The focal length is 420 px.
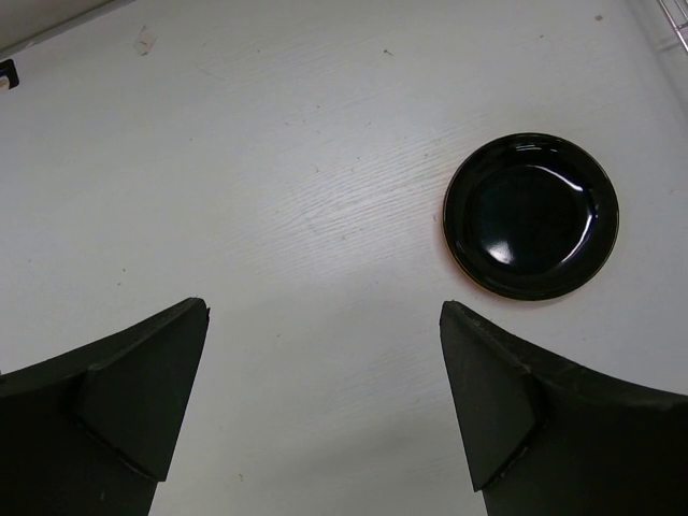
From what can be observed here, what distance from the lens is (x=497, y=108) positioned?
0.410 metres

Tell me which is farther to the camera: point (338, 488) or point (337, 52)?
point (337, 52)

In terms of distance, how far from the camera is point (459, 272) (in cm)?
40.2

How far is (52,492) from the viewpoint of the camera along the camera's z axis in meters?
0.075

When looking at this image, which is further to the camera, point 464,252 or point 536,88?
point 536,88

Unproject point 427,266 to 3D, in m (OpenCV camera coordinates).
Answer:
(0.088, 0.004, 0.406)

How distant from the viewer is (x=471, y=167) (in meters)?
0.380

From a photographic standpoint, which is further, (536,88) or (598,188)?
(536,88)

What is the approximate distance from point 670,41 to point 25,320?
0.708 m

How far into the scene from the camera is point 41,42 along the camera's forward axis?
0.474m

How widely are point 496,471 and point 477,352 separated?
0.028 meters

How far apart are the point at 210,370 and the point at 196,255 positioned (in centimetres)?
11.7

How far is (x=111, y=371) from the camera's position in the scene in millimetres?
90

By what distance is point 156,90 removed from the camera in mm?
453

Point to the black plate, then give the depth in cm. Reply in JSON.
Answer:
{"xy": [532, 215], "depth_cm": 38.3}

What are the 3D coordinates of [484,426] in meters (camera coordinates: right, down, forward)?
(0.037, 0.041, 0.105)

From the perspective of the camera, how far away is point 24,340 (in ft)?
1.476

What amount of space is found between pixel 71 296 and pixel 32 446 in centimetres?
44.5
